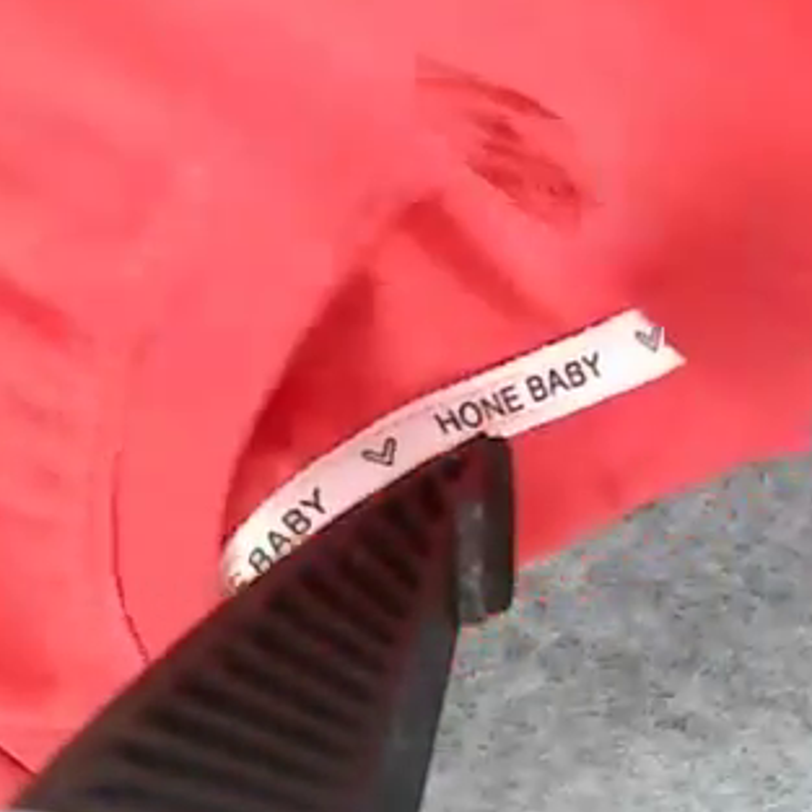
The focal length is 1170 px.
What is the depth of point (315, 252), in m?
0.16
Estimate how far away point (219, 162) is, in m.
0.15
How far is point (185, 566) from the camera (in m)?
0.18
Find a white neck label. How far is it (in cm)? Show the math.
Position in the image: (444, 416)
Edges: (227, 543), (659, 328)
Size in the image = sqrt((659 - 227)^2 + (543 - 328)^2) = 483 px
Real size ≈ 7.3 cm
Distance = focal length * real size / size in the image = 1170 * 7.3 / 483 = 17.7 cm
